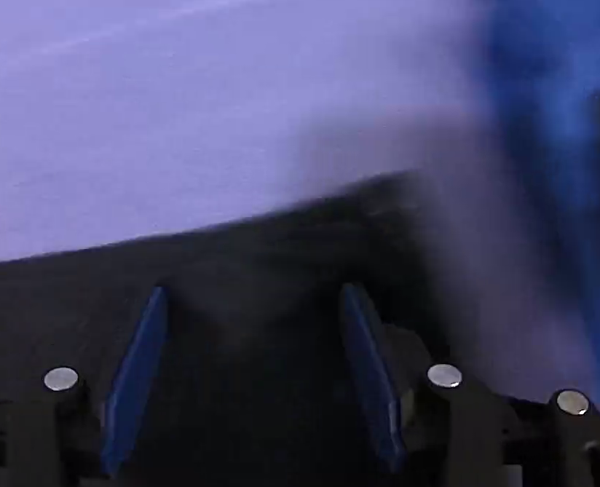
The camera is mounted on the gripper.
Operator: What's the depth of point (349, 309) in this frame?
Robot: 11.3cm
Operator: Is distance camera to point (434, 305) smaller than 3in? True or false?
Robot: false
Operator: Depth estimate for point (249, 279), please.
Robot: 13.1cm
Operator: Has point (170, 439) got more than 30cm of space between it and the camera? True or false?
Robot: false
